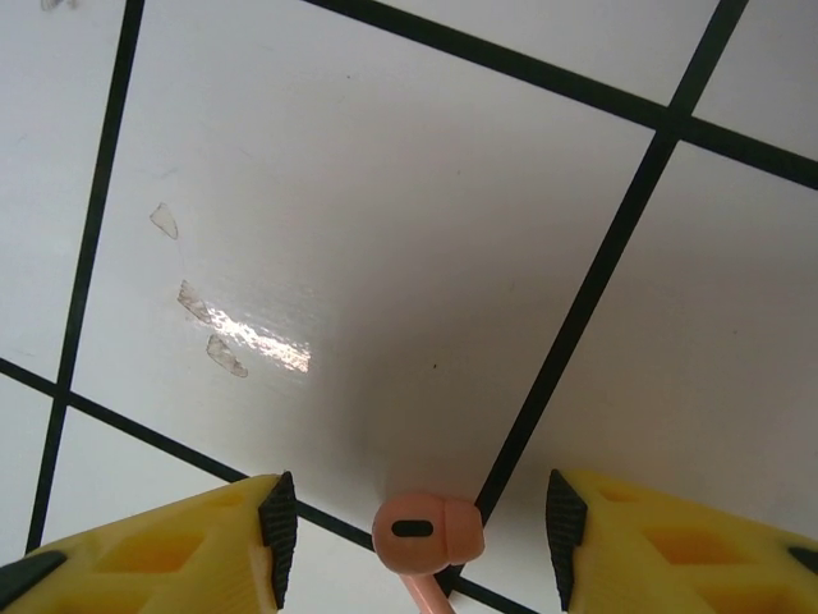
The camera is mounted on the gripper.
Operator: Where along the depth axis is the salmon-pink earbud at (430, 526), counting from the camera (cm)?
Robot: 10 cm
